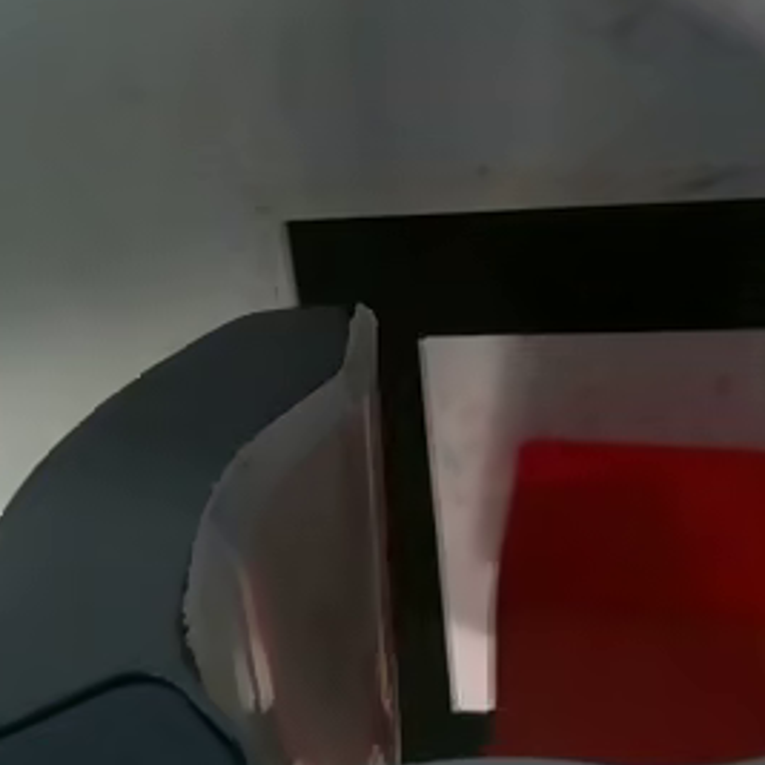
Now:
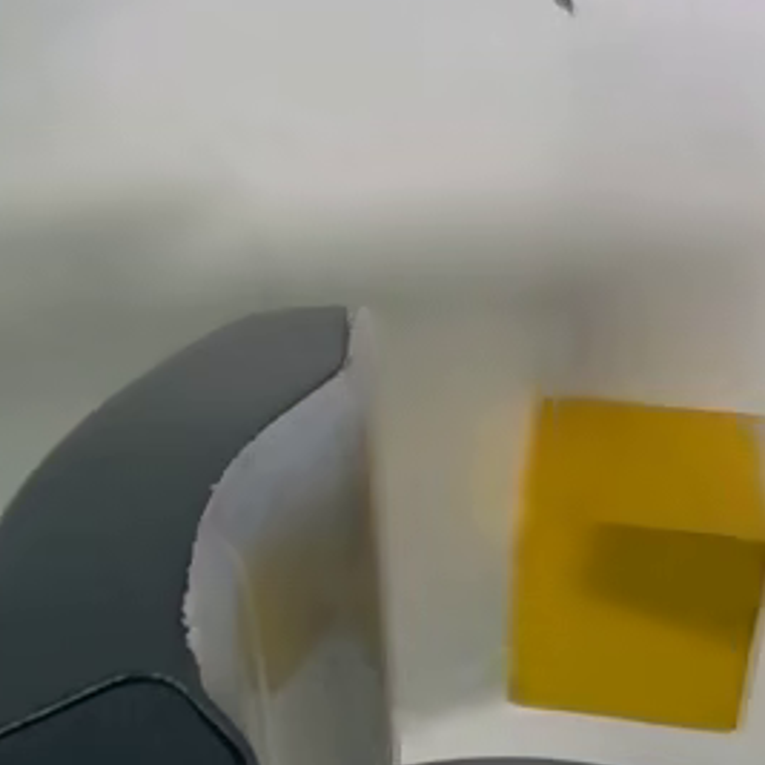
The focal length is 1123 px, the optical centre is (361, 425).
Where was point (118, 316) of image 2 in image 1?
out of view
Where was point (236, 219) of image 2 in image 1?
out of view
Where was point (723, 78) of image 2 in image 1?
out of view
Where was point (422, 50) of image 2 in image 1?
out of view
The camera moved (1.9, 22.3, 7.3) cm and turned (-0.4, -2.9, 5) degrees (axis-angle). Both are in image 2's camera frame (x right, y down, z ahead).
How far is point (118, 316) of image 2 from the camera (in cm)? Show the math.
Match in image 1: out of view, so can't triangulate
Depth ≈ 22.1 cm
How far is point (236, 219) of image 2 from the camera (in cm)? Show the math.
Match in image 1: out of view, so can't triangulate
Depth ≈ 20.7 cm
